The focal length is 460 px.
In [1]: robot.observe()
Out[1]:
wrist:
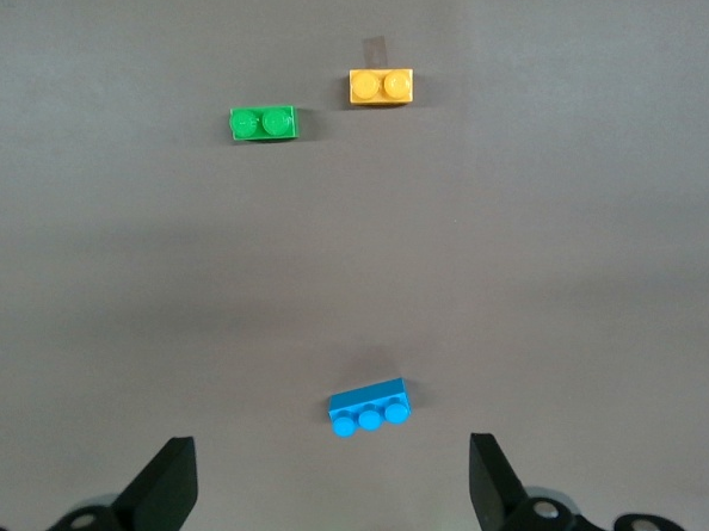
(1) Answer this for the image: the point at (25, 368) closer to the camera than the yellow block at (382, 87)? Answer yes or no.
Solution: no
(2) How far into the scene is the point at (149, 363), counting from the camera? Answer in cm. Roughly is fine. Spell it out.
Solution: fifty-eight centimetres
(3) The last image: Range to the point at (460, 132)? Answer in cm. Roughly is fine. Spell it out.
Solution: fifty-one centimetres
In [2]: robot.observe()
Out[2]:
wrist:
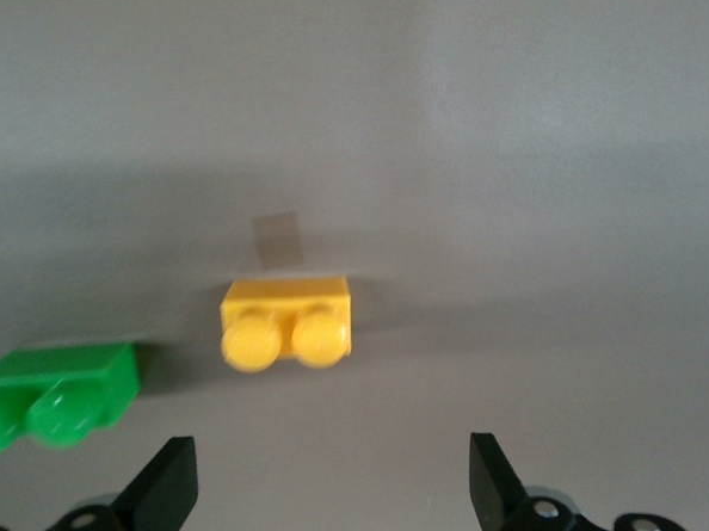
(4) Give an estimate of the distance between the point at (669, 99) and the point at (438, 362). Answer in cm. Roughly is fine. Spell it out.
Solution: twenty-one centimetres
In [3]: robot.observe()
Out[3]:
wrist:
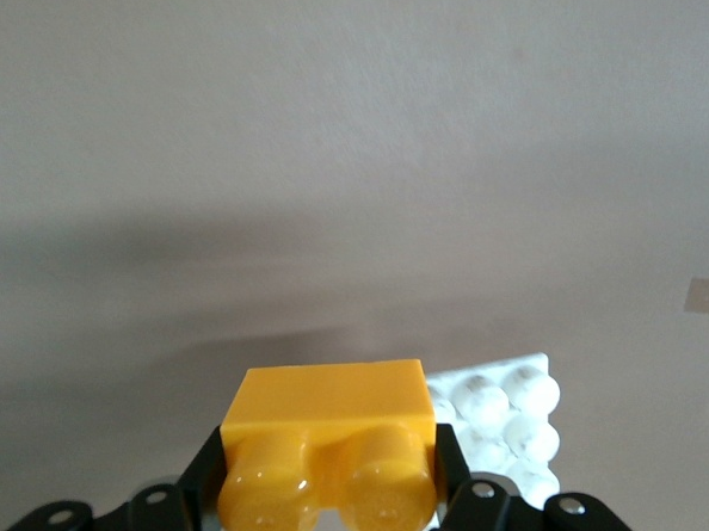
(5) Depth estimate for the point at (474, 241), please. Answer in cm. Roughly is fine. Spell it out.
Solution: twenty-six centimetres
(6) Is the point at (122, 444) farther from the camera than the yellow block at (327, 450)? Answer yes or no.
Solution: yes
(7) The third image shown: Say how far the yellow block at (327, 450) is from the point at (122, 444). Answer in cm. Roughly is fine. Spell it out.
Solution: sixteen centimetres
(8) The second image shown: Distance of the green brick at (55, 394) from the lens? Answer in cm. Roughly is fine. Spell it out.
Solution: twenty-two centimetres
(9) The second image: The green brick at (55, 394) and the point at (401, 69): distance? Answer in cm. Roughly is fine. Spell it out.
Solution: twenty-four centimetres
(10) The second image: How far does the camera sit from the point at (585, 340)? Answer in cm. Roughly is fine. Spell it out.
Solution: thirty centimetres
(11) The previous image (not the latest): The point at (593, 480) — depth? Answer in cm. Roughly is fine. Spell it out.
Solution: thirty-two centimetres
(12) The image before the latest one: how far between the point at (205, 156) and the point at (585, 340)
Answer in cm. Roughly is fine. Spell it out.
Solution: twenty-six centimetres
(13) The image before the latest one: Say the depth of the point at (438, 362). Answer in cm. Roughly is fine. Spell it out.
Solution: twenty-nine centimetres
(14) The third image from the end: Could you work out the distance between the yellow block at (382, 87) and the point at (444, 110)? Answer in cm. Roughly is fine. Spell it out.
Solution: eight centimetres
